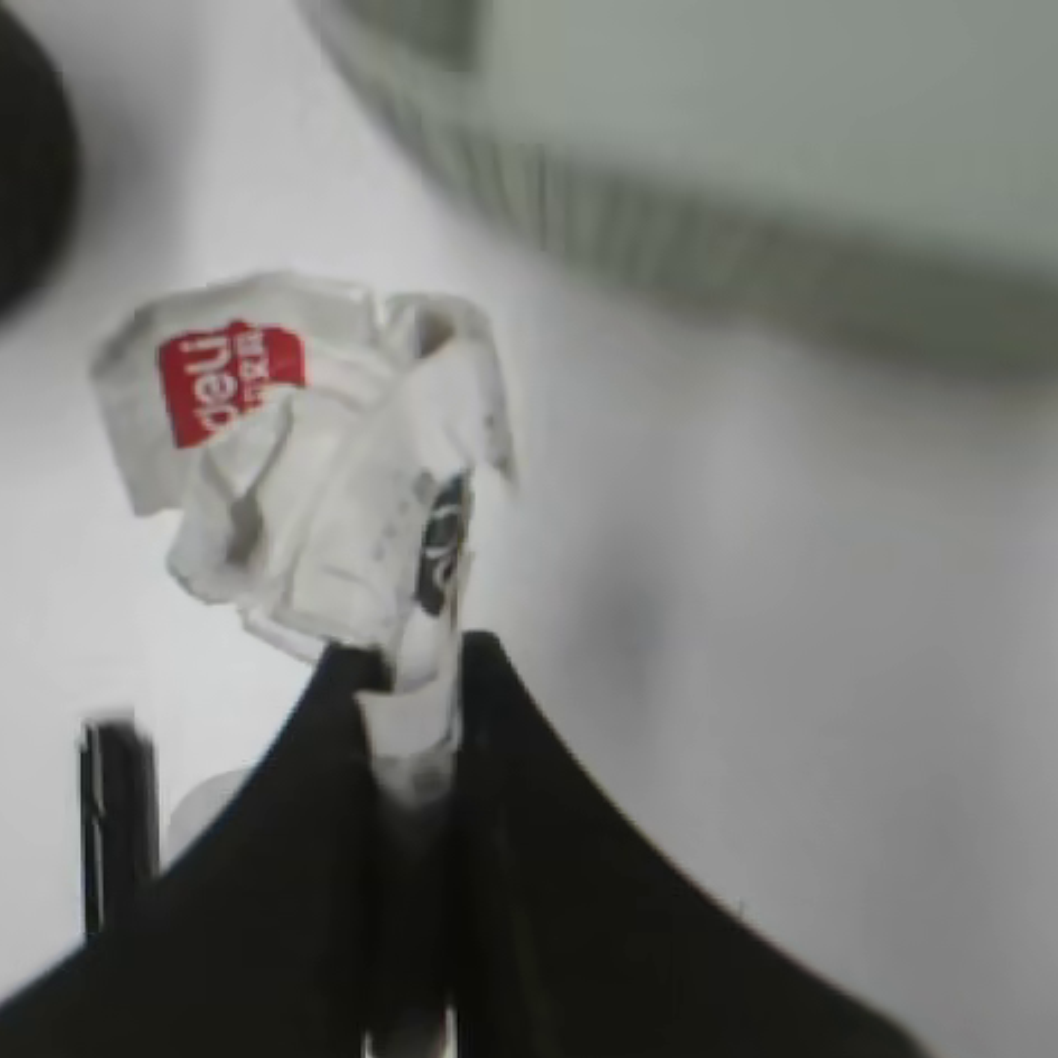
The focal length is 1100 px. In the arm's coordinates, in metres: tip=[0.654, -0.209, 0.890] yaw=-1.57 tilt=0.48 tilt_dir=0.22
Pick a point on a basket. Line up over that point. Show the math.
Basket: at (781, 155)
Going straight down, the gripper lands at: (462, 638)
Offset right in the image ≈ 0.063 m
Offset up in the image ≈ 0.094 m
Image right, in the arm's axes = (cos(yaw), sin(yaw)) = (cos(-1.57), sin(-1.57)) = (0.001, -1.000)
Image up, in the arm's axes = (-sin(yaw), cos(yaw)) = (1.000, 0.001)
Move = offset right × image right + offset up × image up = 0.063 × (0.001, -1.000) + 0.094 × (1.000, 0.001) = (0.094, -0.063) m
Target = tip + move = (0.654, -0.209) + (0.094, -0.063) = (0.748, -0.272) m
Distance to move = √(0.094² + (-0.063)²) = 0.113 m
Lined up before moving (within 0.02 m)? 0.113 ≥ 0.02, so no
